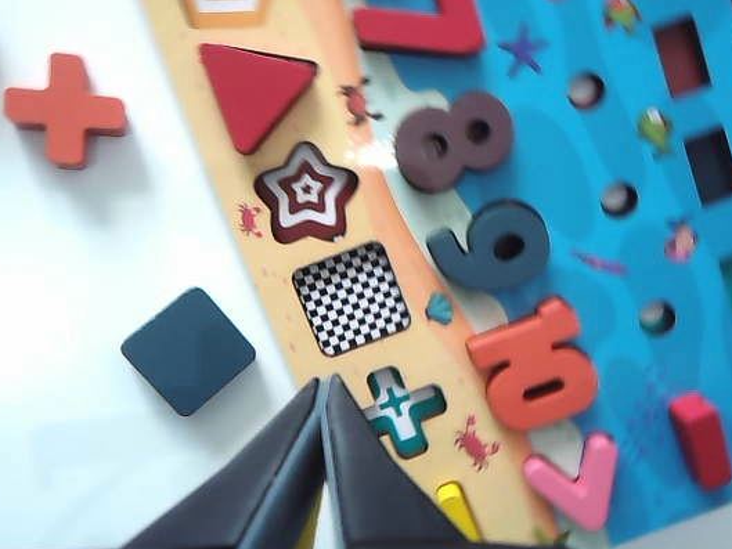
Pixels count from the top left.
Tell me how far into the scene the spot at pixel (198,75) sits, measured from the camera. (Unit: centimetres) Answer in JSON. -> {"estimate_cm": 21.0}
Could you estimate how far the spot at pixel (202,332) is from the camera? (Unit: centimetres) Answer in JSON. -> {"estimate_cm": 21.0}
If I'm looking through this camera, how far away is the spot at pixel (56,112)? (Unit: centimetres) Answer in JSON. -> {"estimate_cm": 19.4}
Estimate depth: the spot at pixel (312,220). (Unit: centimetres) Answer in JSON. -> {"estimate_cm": 22.1}
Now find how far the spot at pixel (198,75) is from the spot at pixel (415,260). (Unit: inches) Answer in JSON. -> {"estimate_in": 3.8}
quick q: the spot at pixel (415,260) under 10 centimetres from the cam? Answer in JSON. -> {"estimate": false}
